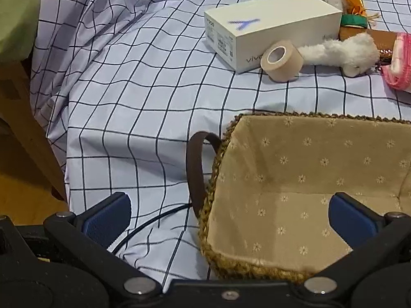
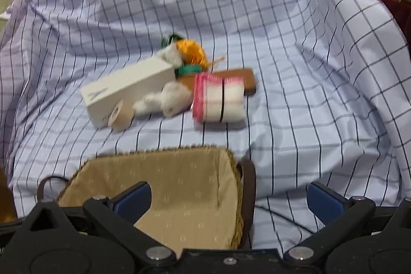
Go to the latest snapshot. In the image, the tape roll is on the left.
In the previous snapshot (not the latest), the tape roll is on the right.
